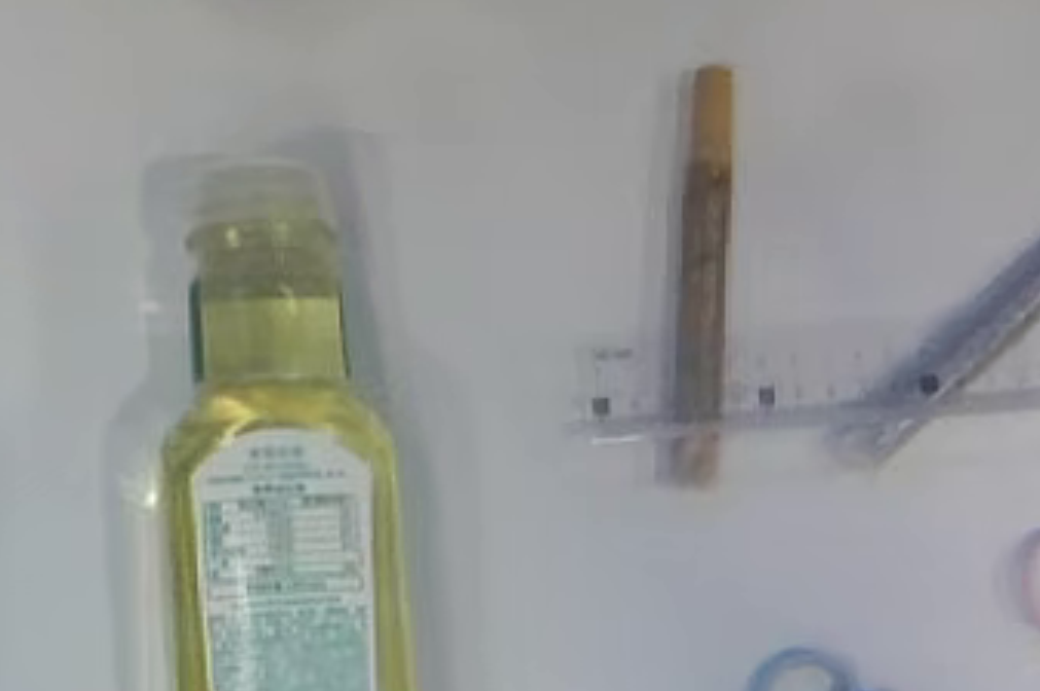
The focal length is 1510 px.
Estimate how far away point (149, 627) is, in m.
0.419
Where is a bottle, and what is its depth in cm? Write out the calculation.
Pixel: (285, 649)
Edge pixels: (164, 570), (401, 550)
Span in the image = √((401 - 164)² + (570 - 550)²) = 238 px
Physical span ≈ 5.8 cm
Depth = focal length · physical span / span in the image = 1510 · 5.8 / 238 = 36.8 cm
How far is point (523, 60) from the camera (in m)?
0.460
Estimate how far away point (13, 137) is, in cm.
43.3
